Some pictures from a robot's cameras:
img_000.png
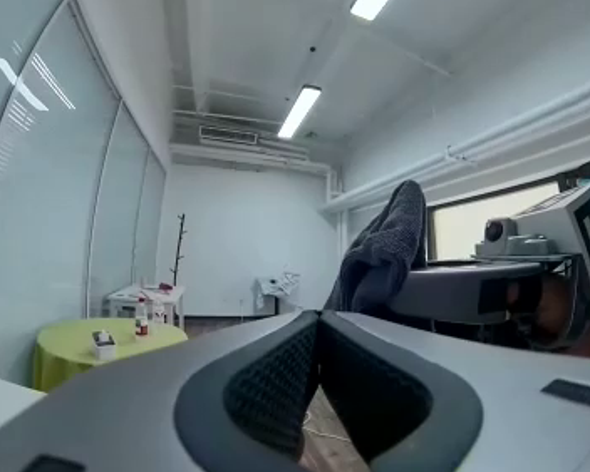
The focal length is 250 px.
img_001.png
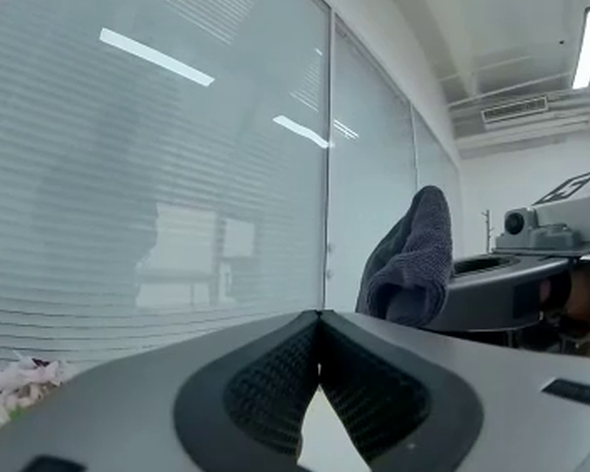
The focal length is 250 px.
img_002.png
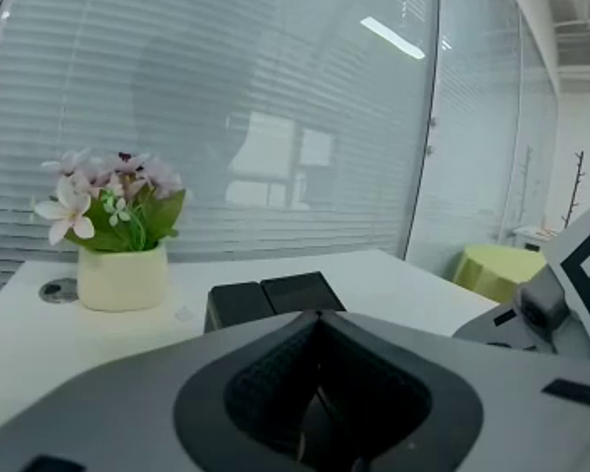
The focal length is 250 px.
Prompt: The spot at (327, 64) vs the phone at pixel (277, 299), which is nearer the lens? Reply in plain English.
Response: Of the spot at (327, 64) and the phone at pixel (277, 299), the lower depth value goes to the phone at pixel (277, 299).

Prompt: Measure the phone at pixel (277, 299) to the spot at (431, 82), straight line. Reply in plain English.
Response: The segment joining the phone at pixel (277, 299) and the spot at (431, 82) has a length of 83 cm.

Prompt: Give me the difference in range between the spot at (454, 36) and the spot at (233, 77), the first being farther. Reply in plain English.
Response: From the viewpoint, the spot at (454, 36) is farther than the spot at (233, 77) by approximately 23 cm.

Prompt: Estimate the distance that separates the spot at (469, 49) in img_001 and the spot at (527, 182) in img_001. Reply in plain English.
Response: The actual distance between the spot at (469, 49) in img_001 and the spot at (527, 182) in img_001 is close to 190 cm.

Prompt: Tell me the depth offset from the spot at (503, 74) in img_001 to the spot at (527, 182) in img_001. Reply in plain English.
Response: The depth gap between the spot at (503, 74) in img_001 and the farther spot at (527, 182) in img_001 is 42 cm.

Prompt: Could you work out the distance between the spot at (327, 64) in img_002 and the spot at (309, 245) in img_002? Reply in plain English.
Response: Measured point to point, the spot at (327, 64) in img_002 and the spot at (309, 245) in img_002 are 44 cm apart.

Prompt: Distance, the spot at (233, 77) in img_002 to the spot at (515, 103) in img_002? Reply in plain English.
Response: The segment joining the spot at (233, 77) in img_002 and the spot at (515, 103) in img_002 has a length of 165 cm.

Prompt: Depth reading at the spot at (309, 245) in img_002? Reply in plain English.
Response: The distance from the camera to the spot at (309, 245) in img_002 is 63 cm.

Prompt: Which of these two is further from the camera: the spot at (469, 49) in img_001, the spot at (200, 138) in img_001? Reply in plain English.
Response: Given the spot at (469, 49) in img_001 and the spot at (200, 138) in img_001, the farther one from the lens is the spot at (469, 49) in img_001.

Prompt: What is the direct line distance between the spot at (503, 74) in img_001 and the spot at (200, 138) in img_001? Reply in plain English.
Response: Between the spot at (503, 74) in img_001 and the spot at (200, 138) in img_001, the distance is 356 cm.

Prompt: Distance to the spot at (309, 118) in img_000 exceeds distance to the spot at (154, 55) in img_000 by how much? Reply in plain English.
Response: Depth-wise, the spot at (309, 118) in img_000 exceeds the spot at (154, 55) in img_000 by 134 cm.

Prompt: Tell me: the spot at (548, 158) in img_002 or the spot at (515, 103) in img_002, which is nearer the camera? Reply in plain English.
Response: In the depth comparison of the spot at (548, 158) in img_002 and the spot at (515, 103) in img_002, the closer one is the spot at (515, 103) in img_002.

